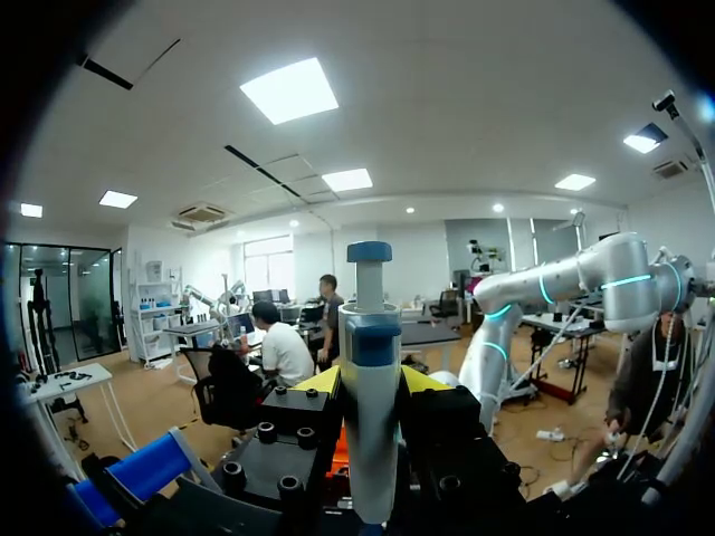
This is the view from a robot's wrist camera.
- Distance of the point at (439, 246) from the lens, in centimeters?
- The distance between the lens and the point at (439, 246) is 525.2 cm.
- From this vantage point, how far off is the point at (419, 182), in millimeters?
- Along the camera's viewing axis, the point at (419, 182) is 3311 mm out.
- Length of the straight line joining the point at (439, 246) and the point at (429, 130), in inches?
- The estimated distance from the point at (429, 130) to the point at (439, 246) is 139.4 in.
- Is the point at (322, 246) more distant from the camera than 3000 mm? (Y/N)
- Y
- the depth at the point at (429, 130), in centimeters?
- The z-distance from the camera to the point at (429, 130) is 193.5 cm.
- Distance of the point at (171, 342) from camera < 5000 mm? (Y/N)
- Y
